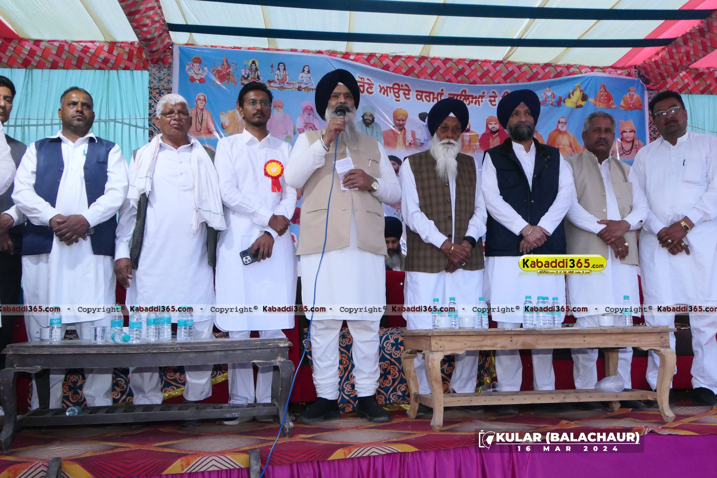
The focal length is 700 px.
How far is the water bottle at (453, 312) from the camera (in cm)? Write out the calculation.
Edge pixels: (452, 296), (454, 328)
Physical span across the view ~ 16.1 cm
Span in the image = sqrt((454 - 452)**2 + (328 - 296)**2) = 32 px
Depth = focal length * physical span / span in the image = 700 * 16.1 / 32 = 352.2 cm
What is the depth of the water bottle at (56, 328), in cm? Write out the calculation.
Edge pixels: (55, 310), (54, 342)
Physical span across the view ~ 13.8 cm
Span in the image = sqrt((55 - 54)**2 + (342 - 310)**2) = 32 px
Depth = focal length * physical span / span in the image = 700 * 13.8 / 32 = 301.9 cm
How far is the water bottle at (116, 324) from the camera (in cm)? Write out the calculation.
Edge pixels: (116, 306), (114, 341)
Physical span across the view ~ 15.4 cm
Span in the image = sqrt((116 - 114)**2 + (341 - 306)**2) = 35 px
Depth = focal length * physical span / span in the image = 700 * 15.4 / 35 = 308.0 cm
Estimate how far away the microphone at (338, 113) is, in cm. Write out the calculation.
Edge pixels: (340, 104), (339, 133)
Physical span across the view ~ 14.2 cm
Span in the image = sqrt((340 - 339)**2 + (133 - 104)**2) = 29 px
Depth = focal length * physical span / span in the image = 700 * 14.2 / 29 = 342.8 cm
